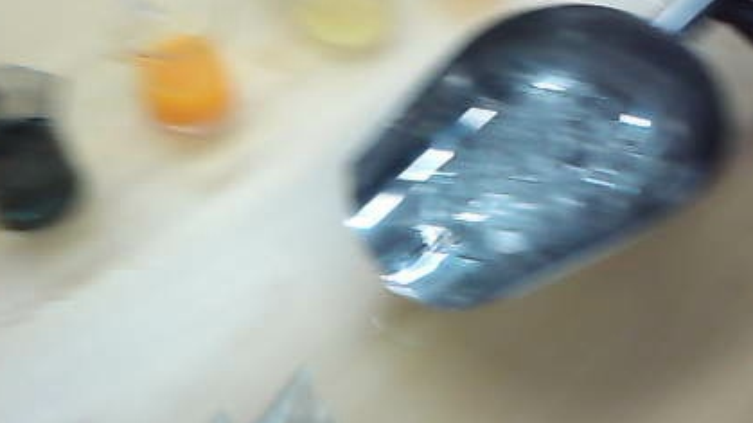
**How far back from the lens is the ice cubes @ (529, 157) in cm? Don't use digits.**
thirty-four centimetres

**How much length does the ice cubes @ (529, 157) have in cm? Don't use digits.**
thirteen centimetres

